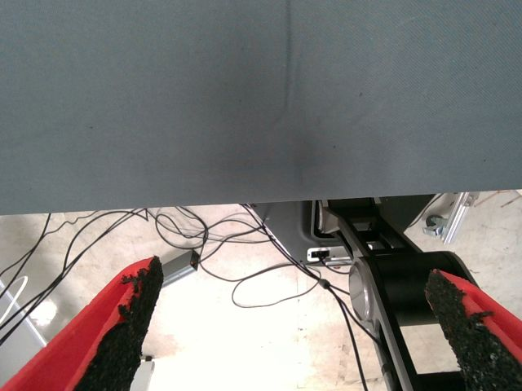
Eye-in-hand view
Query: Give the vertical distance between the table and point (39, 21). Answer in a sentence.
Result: Its height is 0.0 centimetres.
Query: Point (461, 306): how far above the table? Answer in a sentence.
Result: It's 14.4 centimetres up.
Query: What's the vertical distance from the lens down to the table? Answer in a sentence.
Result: It's 19.4 centimetres up.
